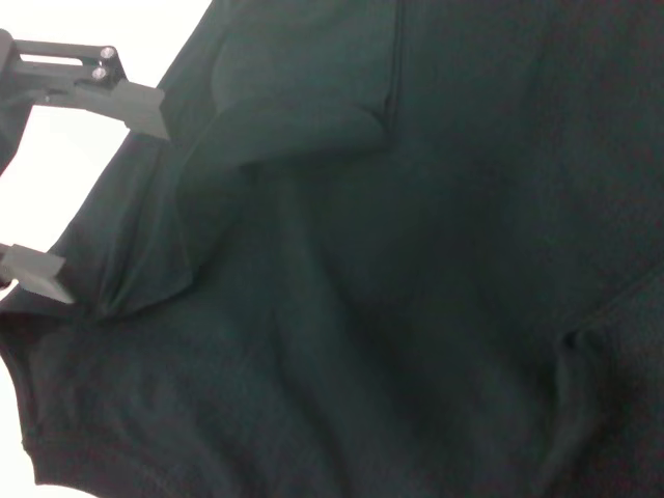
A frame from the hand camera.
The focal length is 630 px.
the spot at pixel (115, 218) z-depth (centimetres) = 38
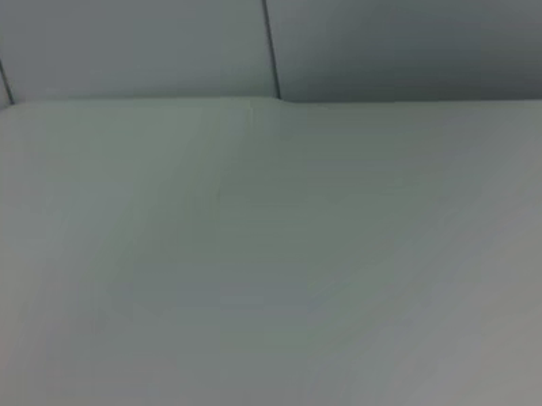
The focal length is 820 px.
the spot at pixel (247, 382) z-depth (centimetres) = 52
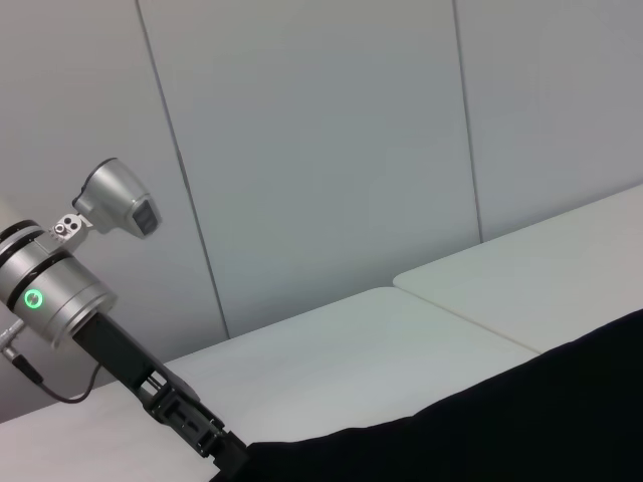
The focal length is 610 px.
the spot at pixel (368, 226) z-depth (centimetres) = 84
